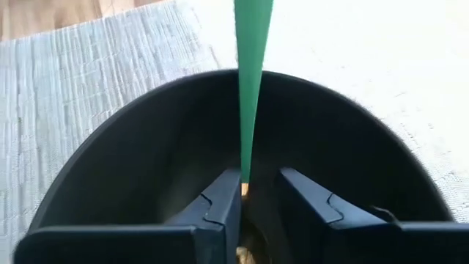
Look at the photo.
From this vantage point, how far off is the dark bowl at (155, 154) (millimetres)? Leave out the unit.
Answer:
126
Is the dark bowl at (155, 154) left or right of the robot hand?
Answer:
left
